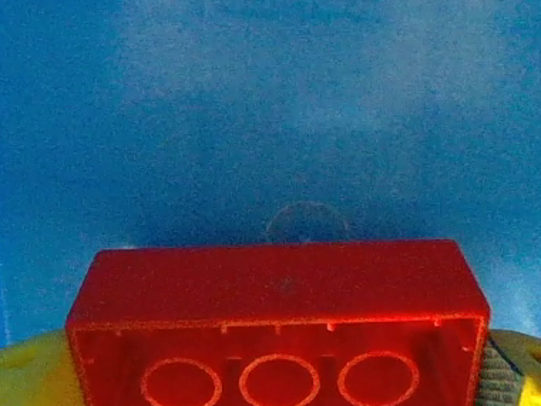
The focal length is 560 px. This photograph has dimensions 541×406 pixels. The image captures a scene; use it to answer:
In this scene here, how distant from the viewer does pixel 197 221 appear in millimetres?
111

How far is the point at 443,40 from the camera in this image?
0.096 meters

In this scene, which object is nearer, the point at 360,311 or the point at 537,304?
the point at 360,311

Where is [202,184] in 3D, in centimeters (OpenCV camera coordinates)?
(-1.3, -0.4, 10.8)

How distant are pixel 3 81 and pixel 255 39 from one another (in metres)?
0.047

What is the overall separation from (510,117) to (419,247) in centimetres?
3.0

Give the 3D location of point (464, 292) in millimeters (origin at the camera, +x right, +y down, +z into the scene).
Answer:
(30, 14, 86)

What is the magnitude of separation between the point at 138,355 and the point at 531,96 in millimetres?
81

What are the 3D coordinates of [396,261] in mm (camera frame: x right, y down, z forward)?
(21, 9, 92)

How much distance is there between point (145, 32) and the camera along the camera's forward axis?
0.098m

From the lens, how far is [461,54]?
0.317 feet

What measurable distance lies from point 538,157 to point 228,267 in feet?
0.198

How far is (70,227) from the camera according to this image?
113mm

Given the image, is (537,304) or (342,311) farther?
(537,304)

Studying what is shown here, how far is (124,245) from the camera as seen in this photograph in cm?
11.4

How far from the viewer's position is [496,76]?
0.097 m

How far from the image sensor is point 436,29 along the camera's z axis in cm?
9.5

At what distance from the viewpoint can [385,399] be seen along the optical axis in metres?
0.093

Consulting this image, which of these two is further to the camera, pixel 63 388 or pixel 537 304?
pixel 537 304

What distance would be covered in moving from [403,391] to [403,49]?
58 mm
